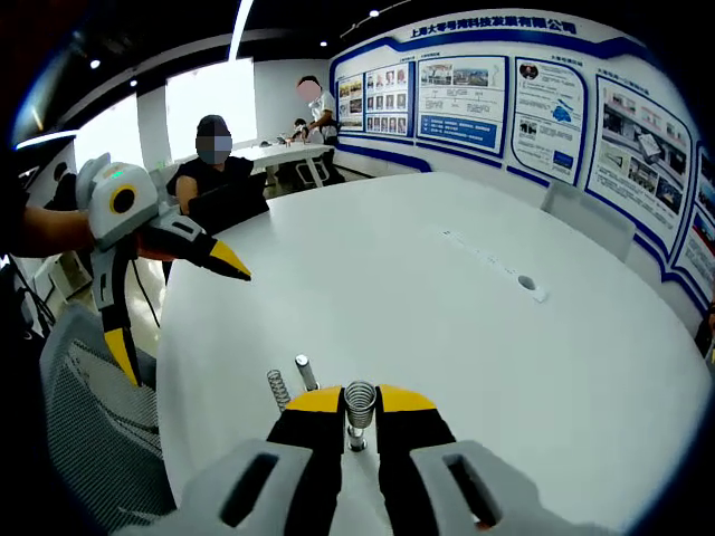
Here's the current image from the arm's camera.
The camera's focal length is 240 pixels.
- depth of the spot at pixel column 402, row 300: 13.0 in
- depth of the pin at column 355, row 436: 5.5 in
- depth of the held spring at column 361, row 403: 4.3 in
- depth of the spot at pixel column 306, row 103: 141.3 in
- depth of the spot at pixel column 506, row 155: 65.3 in
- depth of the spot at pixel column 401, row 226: 20.7 in
